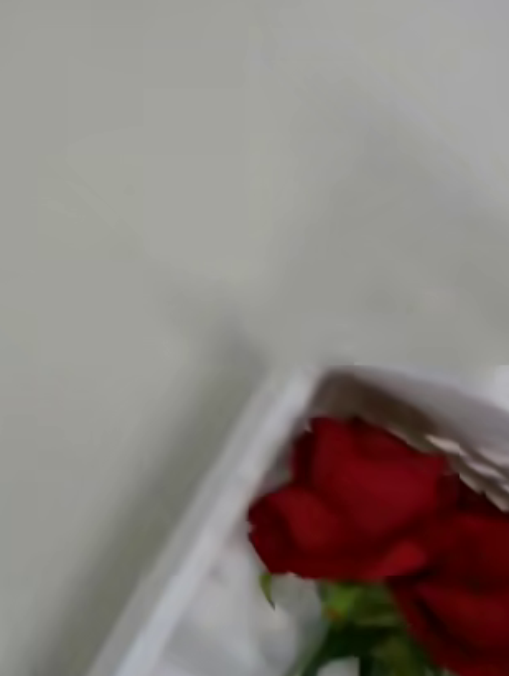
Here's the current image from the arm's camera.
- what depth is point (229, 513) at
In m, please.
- 0.270 metres
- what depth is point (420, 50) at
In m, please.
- 0.322 metres
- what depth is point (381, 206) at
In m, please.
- 0.322 metres
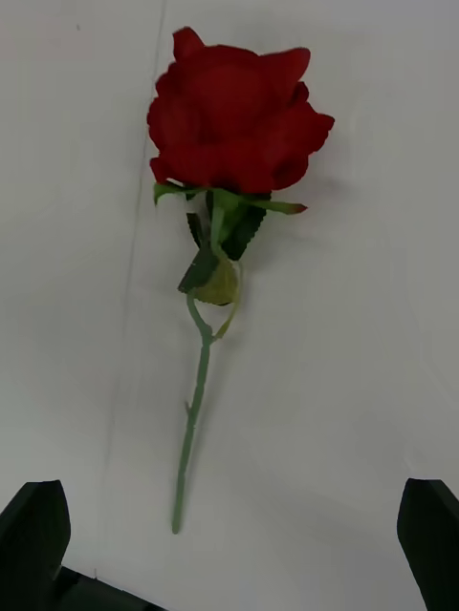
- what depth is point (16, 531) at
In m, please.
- 0.077 metres
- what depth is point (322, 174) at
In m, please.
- 0.205 metres
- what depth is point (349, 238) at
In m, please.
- 0.208 metres
